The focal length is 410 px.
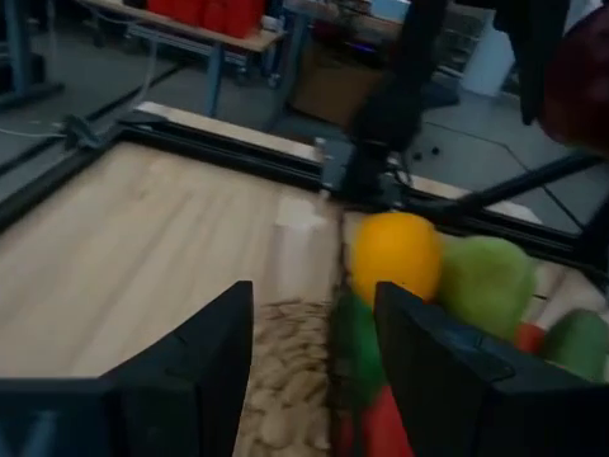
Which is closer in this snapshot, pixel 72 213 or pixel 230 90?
pixel 72 213

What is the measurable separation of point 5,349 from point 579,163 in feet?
2.225

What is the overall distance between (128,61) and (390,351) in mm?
4141

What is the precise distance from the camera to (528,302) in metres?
0.267

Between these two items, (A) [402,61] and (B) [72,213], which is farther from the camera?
(A) [402,61]

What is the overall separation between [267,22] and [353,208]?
2021 mm

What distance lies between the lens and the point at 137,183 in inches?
20.08

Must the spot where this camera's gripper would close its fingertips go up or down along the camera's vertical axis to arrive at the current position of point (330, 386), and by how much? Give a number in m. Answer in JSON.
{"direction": "down", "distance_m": 0.103}

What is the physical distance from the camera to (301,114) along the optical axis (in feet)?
9.006

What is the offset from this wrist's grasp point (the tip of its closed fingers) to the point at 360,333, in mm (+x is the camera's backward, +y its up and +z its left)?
(-112, -36, -26)

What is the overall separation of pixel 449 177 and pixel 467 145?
110.0 cm

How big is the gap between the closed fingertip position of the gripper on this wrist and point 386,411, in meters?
0.071

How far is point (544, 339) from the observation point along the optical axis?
26.4cm

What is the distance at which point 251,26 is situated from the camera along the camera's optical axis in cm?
202.0

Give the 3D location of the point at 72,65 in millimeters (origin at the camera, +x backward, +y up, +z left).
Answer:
(-3196, 1312, 1864)

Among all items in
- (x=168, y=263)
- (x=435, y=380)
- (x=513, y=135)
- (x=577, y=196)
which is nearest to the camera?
(x=435, y=380)

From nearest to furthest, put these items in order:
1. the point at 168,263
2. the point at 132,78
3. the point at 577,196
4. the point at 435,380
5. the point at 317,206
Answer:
the point at 435,380, the point at 168,263, the point at 317,206, the point at 132,78, the point at 577,196

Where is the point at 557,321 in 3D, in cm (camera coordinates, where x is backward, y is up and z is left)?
(-27.6, -6.1, -16.6)

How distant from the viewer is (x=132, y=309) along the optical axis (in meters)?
0.343

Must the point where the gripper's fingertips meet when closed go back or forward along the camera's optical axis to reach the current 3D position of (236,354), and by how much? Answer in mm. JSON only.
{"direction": "back", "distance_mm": 29}

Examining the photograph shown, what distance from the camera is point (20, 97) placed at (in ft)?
7.989

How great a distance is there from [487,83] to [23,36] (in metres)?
4.973

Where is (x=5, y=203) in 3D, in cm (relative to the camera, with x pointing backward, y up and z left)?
(-38.3, 2.4, 29.2)

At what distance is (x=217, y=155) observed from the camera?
60.9 centimetres

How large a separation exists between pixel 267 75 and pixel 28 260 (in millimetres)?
3929

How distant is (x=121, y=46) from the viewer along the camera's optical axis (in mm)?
3893
